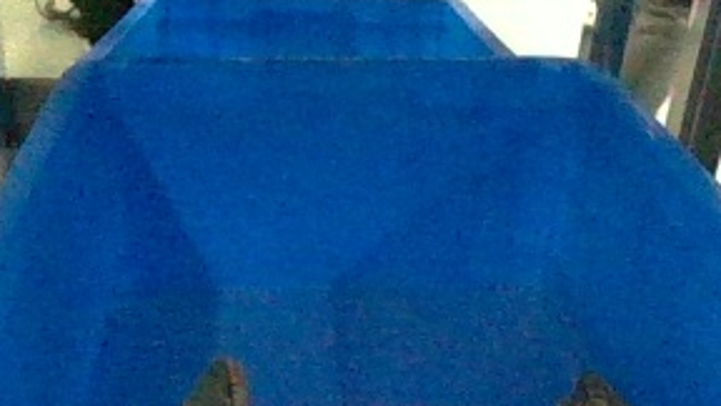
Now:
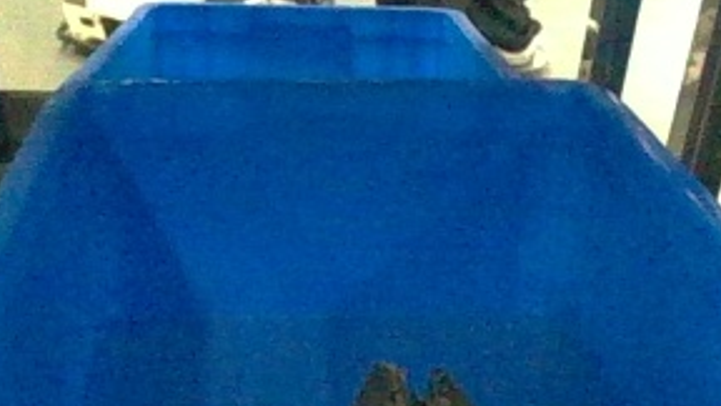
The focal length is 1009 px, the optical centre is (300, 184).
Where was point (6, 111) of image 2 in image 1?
[15, 98]
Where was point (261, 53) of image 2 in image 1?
[266, 41]
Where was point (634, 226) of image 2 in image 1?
[626, 194]
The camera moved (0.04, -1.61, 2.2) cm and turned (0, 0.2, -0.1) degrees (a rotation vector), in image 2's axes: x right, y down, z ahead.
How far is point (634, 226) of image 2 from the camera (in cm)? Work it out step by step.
Match in image 1: (626, 194)
Lens distortion: small
Without the rotation = (626, 194) rotated by (0, -0.2, 0.1) degrees = (622, 195)
Disparity in y = 195 - 226 = -31 px
Pixels from centre = 195 - 184 = 11 px
Depth = (focal length * move down - pixels from centre * move ahead) / disparity = (1009 * (-1.61) - 11 * 2.2) / (-31) = (-1624.49 - 24.2) / (-31) = -1648.69 / (-31) = 53.2 cm
